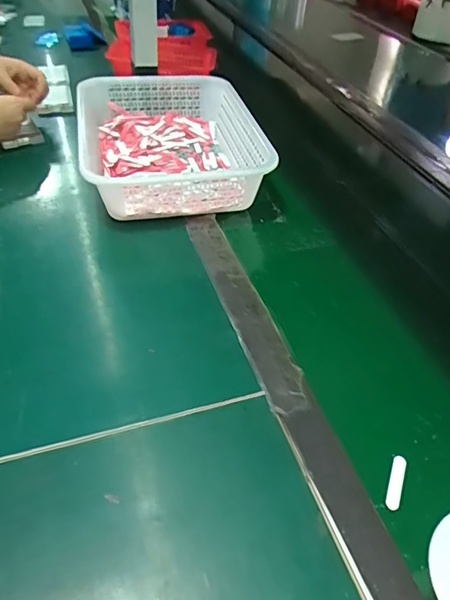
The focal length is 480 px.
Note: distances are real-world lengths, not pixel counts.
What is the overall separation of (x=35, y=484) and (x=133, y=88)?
0.695m

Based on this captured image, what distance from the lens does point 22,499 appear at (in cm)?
38.2

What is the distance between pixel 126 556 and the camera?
0.356 meters

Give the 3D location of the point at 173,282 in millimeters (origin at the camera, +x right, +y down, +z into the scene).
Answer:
(-65, -22, 605)

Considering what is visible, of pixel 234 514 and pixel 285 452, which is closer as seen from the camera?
pixel 234 514

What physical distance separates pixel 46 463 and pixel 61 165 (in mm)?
525

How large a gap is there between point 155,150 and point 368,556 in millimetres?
657

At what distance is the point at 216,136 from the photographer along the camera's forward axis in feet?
2.847

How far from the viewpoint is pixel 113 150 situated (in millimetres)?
765

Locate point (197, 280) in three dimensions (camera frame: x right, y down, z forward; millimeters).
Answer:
(-34, -24, 587)

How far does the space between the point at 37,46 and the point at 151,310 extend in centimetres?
87.6

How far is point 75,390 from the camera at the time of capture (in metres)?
0.462

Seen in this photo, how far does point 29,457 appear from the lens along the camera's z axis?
1.339 ft

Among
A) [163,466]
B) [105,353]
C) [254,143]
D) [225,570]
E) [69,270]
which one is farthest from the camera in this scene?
[254,143]

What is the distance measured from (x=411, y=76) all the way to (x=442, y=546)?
163.8 centimetres

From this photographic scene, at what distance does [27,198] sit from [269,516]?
1.736 ft

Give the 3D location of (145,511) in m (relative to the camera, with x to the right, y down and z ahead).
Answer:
(-0.063, 0.168, 0.378)

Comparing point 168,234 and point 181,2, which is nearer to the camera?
point 168,234

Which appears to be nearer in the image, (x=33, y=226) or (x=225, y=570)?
(x=225, y=570)

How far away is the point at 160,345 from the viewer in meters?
0.501

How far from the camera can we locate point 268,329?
523 millimetres

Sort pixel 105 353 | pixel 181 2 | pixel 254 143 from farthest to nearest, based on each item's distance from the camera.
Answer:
pixel 181 2, pixel 254 143, pixel 105 353

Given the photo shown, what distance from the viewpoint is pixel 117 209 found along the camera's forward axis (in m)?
0.634
